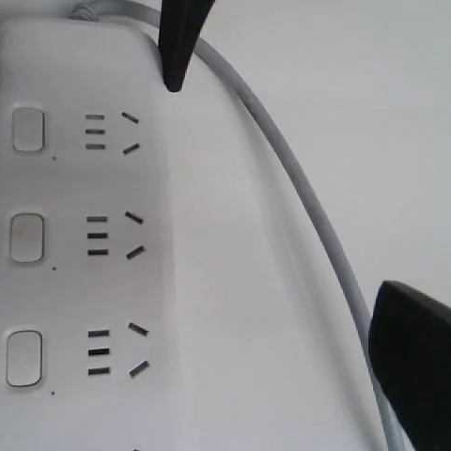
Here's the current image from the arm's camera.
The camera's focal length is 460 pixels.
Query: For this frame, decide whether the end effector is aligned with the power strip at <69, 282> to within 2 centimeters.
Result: No
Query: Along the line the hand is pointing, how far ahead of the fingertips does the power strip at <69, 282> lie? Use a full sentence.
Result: The axial distance from the jaws to the power strip at <69, 282> is 4.8 centimeters.
